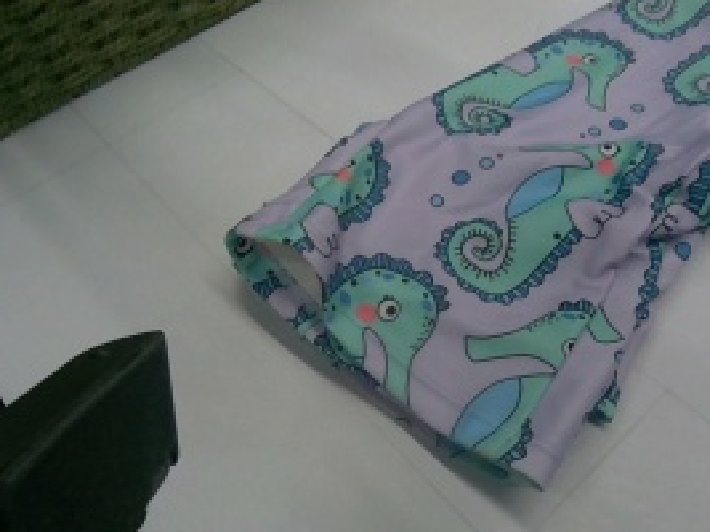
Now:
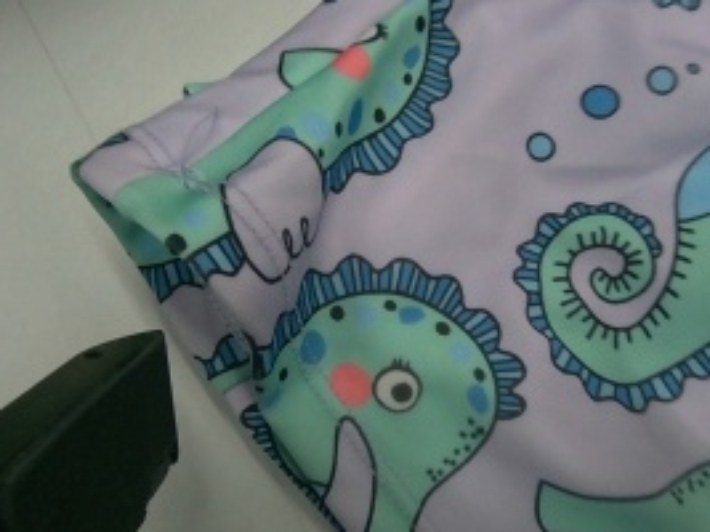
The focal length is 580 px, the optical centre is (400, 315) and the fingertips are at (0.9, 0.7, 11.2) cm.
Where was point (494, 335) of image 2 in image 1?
[430, 279]
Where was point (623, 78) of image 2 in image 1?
[469, 165]
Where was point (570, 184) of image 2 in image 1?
[454, 214]
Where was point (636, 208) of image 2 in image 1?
[488, 218]
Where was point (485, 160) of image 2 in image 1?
[411, 210]
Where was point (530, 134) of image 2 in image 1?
[431, 196]
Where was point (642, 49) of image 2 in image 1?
[475, 152]
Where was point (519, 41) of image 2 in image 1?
[418, 159]
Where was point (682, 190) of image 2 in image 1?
[508, 207]
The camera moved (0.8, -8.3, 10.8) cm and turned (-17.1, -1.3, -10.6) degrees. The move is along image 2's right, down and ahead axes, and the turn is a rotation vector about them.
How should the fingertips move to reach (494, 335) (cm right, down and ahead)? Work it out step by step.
Same point in image 1: (430, 279)
Lens distortion: small
Without the rotation = (430, 279) rotated by (17.1, 1.3, 10.6) degrees = (469, 105)
Disparity in y = 105 - 335 = -230 px
Pixels from centre = 105 - 315 = -210 px
Depth = (focal length * move down - pixels from centre * move ahead) / disparity = (580 * (-8.3) - (-210) * 10.8) / (-230) = (-4814 - (-2268)) / (-230) = -2546 / (-230) = 11.1 cm
Right of the camera = (x - centre x) * depth / focal length = (494 - 400) * 11.1 / 580 = 1.8 cm
Down from the camera = (y - centre y) * depth / focal length = (335 - 315) * 11.1 / 580 = 0.4 cm
Offset = (right, down, depth) - fingertips = (1.8, 0.4, 11.1) - (0.9, 0.7, 11.2) = (0.9, -0.3, -0.1) cm
Would closing now pinch that exact spot? yes
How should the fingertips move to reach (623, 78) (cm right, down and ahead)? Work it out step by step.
Same point in image 1: (469, 165)
Lens distortion: small
Without the rotation = (469, 165) rotated by (17.1, 1.3, 10.6) degrees = (540, -22)
Disparity in y = -22 - 78 = -100 px
Pixels from centre = -22 - 315 = -337 px
Depth = (focal length * move down - pixels from centre * move ahead) / disparity = (580 * (-8.3) - (-337) * 10.8) / (-100) = (-4814 - (-3639.6)) / (-100) = -1174.4 / (-100) = 11.7 cm
Right of the camera = (x - centre x) * depth / focal length = (623 - 400) * 11.7 / 580 = 4.5 cm
Down from the camera = (y - centre y) * depth / focal length = (78 - 315) * 11.7 / 580 = -4.8 cm
Offset = (right, down, depth) - fingertips = (4.5, -4.8, 11.7) - (0.9, 0.7, 11.2) = (3.6, -5.5, 0.5) cm
Would closing now pinch that exact spot? no
